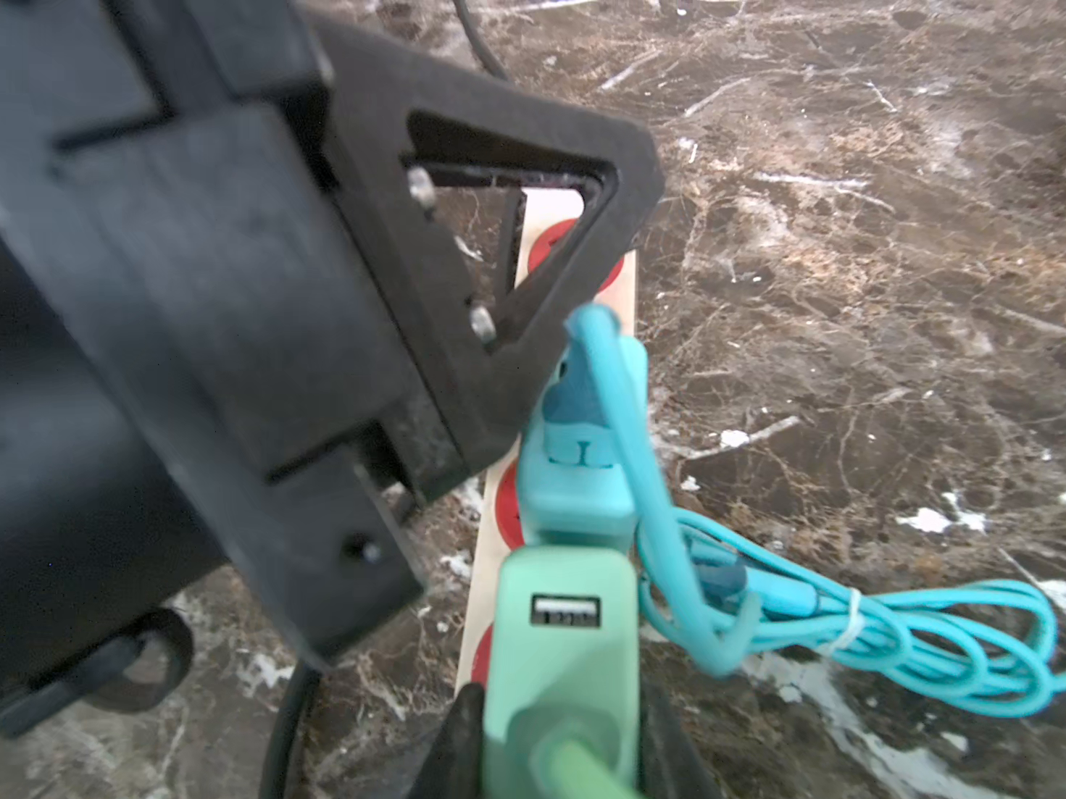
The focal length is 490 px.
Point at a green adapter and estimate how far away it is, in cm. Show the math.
Position in the image: (564, 647)
Endpoints: (487, 684), (638, 684)
Size in pixels = 638 - 487 = 151 px
True size ≈ 2.5 cm
Depth = focal length · true size / size in pixels = 490 · 2.5 / 151 = 8.1 cm
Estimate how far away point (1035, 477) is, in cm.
15.5
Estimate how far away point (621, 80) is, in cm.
27.5
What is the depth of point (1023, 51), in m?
0.234
